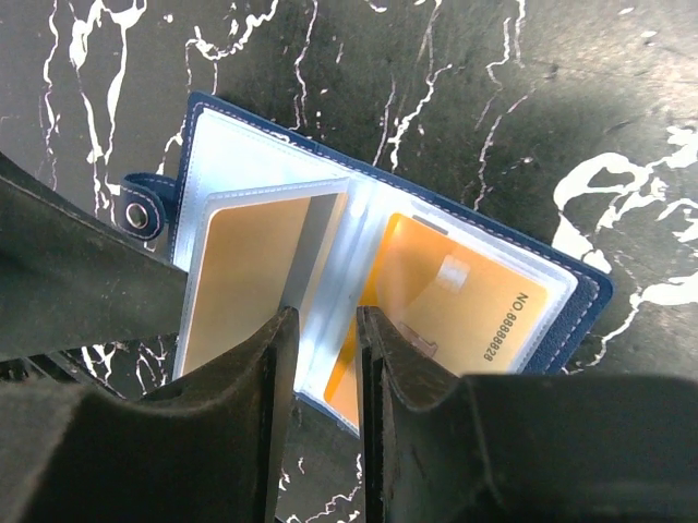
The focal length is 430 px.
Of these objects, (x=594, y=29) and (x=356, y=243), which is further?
(x=356, y=243)

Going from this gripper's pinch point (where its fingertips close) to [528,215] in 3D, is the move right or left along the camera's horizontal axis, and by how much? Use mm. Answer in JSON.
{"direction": "right", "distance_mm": 61}

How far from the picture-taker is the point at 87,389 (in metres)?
0.033

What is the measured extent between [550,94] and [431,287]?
65 mm

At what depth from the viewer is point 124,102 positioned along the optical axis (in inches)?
7.35

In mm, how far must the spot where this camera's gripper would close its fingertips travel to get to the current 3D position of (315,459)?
86

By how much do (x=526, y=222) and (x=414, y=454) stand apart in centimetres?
9.2

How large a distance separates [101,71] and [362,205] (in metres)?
0.139

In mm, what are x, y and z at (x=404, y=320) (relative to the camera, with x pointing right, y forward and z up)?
(19, 146, -19)

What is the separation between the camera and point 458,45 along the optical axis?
122 millimetres

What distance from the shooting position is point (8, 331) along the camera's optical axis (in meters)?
0.115

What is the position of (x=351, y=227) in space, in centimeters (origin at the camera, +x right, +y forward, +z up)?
(0.1, 14.7, 1.3)

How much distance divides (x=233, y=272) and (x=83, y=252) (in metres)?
0.038

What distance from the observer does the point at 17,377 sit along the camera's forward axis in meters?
0.293

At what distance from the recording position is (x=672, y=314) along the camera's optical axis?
0.383 ft

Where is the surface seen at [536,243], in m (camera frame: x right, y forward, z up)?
(0.055, 0.126, 0.007)

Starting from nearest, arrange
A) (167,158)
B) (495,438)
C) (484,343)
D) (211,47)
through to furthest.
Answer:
(495,438) < (484,343) < (211,47) < (167,158)

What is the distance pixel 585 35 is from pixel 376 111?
60 millimetres

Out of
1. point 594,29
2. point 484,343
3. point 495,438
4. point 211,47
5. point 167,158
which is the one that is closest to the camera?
point 495,438

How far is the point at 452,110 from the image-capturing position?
0.128m

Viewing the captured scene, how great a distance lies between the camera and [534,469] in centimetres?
3.0

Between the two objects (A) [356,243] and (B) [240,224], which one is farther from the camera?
(A) [356,243]

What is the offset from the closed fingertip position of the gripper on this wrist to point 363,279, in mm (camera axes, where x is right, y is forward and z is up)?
(13, 2, 12)

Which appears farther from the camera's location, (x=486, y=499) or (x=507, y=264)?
(x=507, y=264)

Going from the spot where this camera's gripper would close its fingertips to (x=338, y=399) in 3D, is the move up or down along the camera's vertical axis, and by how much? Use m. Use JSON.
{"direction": "down", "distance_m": 0.037}

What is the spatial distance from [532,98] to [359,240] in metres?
0.067

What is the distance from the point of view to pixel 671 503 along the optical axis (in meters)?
0.029
